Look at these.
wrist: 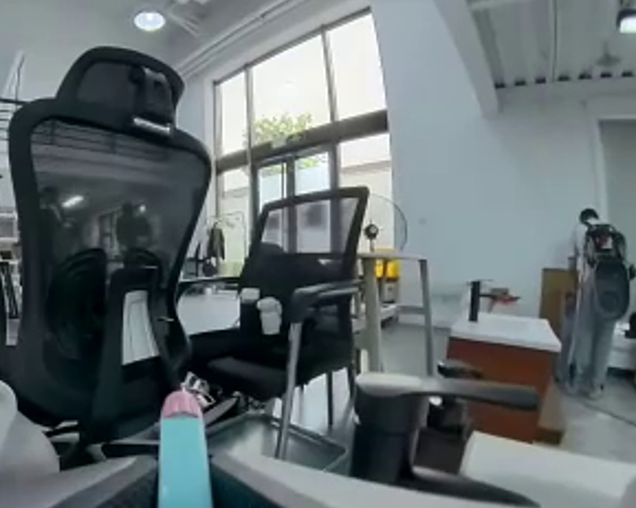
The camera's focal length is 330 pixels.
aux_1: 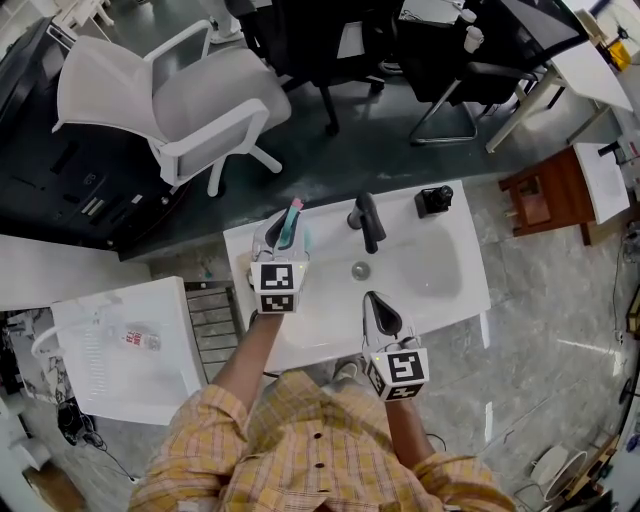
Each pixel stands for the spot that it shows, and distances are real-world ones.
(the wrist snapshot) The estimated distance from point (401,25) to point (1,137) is 5.59 metres.
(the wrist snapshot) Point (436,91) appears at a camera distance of 3.82 metres.
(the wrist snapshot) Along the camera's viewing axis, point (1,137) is 3.19 metres out.
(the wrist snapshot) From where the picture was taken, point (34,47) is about 3.41 metres away.
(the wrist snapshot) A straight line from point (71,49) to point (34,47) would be 0.63 metres long.
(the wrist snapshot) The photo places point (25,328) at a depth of 0.44 metres.
